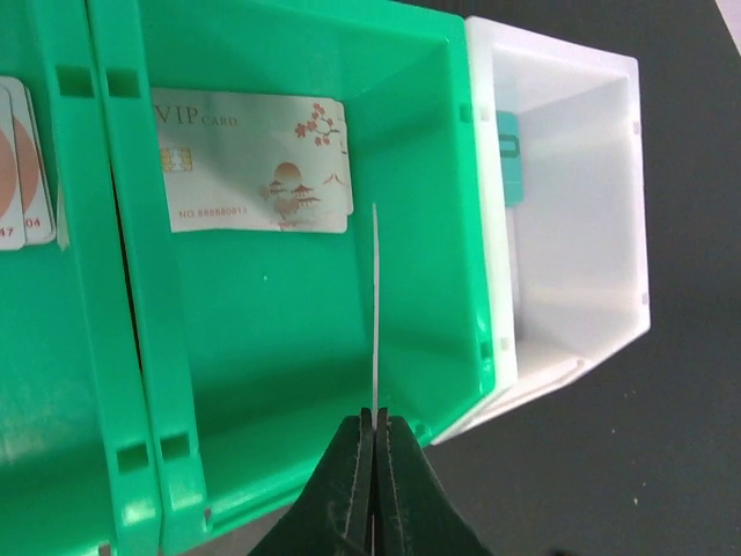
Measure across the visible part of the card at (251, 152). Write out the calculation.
Physical size: about 5.5 cm
Endpoints: (251, 228), (252, 95)
Size in the image = sqrt((252 - 251)^2 + (228 - 95)^2) = 133 px
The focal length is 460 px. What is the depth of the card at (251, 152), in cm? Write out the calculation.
Depth = focal length * physical size / size in the image = 460 * 5.5 / 133 = 19.0 cm
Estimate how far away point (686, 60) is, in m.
0.420
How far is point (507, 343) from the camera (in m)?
0.177
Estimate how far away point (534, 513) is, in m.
0.316
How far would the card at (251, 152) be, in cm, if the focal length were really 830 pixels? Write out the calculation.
Depth = focal length * physical size / size in the image = 830 * 5.5 / 133 = 34.3 cm
